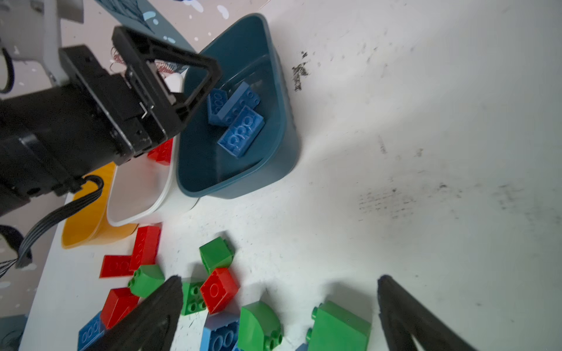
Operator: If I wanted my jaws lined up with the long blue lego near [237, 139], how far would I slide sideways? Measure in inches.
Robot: left by 2.2 inches
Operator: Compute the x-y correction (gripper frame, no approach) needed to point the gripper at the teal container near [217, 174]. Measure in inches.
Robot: left by 3.7 inches, then down by 2.1 inches
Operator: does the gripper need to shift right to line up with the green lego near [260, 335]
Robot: no
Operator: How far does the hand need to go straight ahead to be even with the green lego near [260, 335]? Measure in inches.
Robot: approximately 1.4 inches
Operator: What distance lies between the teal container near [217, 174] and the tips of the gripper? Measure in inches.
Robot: approximately 9.3 inches
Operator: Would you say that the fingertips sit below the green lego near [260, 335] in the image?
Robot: no
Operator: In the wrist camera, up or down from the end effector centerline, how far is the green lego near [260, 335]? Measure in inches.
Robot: down by 4.5 inches
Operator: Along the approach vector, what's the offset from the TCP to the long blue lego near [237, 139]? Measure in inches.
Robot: approximately 8.1 inches
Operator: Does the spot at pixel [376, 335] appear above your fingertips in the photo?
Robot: no
